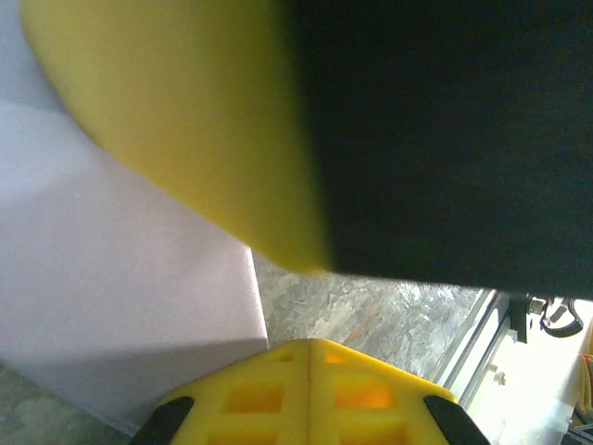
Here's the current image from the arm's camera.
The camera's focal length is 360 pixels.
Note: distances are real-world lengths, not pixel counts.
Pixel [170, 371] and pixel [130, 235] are 2.7 centimeters apart.
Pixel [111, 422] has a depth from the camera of 6.3 centimeters.
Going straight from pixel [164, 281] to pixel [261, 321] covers 2.6 centimeters.
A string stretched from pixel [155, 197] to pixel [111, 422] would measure 4.0 centimeters.
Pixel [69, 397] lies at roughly 5.8 centimeters from the camera.
